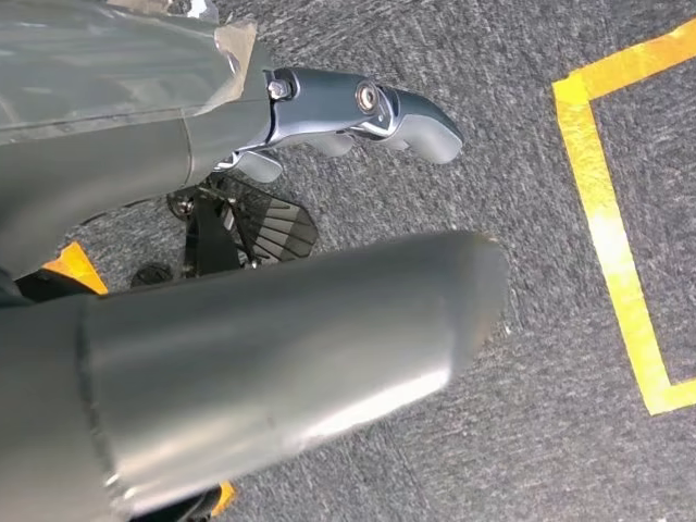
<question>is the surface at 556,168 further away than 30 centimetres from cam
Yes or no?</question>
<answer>yes</answer>
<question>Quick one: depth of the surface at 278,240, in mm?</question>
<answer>623 millimetres</answer>
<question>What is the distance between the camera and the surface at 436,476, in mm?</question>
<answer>771 millimetres</answer>
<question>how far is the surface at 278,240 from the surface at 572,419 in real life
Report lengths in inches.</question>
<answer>20.6 inches</answer>
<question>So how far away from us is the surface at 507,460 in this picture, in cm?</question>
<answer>75.4 centimetres</answer>
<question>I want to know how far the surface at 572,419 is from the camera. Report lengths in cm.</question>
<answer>71.9 centimetres</answer>
